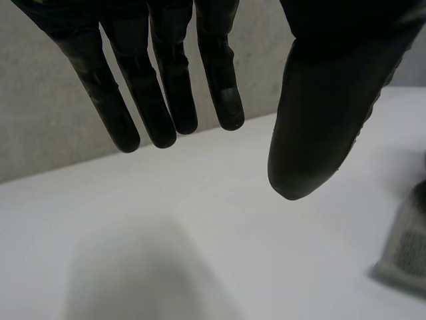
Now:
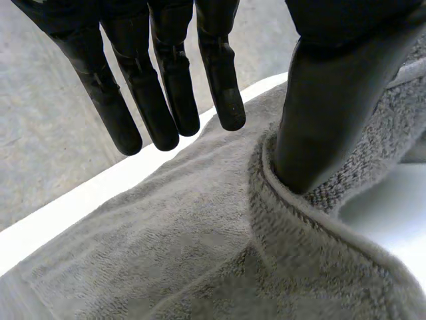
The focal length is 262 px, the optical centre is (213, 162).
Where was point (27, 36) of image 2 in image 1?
out of view
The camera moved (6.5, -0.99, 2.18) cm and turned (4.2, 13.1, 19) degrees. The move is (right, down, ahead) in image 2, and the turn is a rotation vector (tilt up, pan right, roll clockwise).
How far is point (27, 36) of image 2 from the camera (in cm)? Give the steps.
Match in image 1: out of view, so can't triangulate
Depth ≈ 52.4 cm
